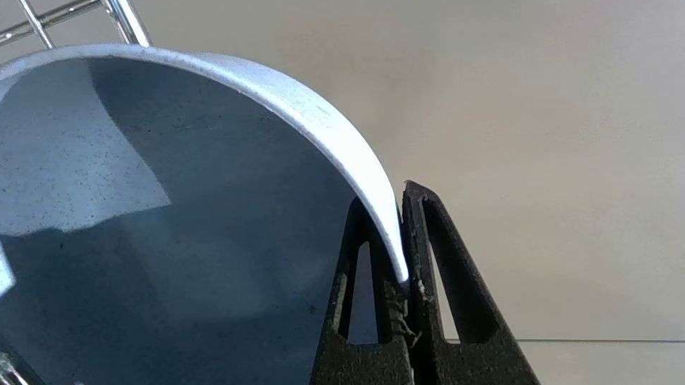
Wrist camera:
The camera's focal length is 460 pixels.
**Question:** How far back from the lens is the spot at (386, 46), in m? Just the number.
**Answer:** 0.230

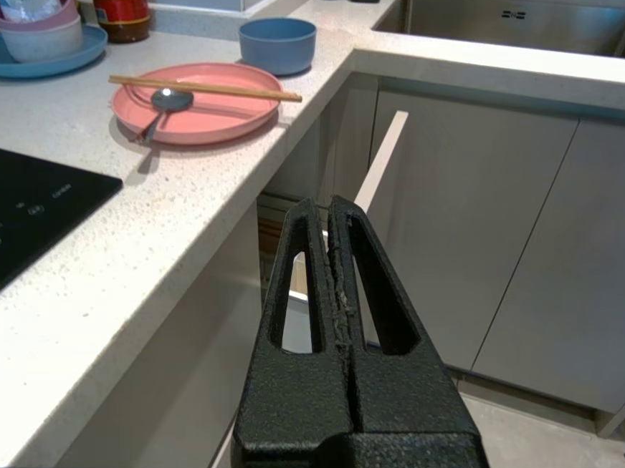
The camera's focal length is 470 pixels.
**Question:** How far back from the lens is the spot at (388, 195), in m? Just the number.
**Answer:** 0.732

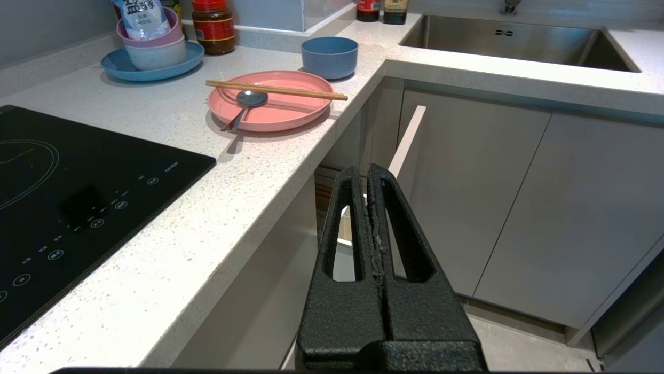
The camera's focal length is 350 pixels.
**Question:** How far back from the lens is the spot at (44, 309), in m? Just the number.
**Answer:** 0.283

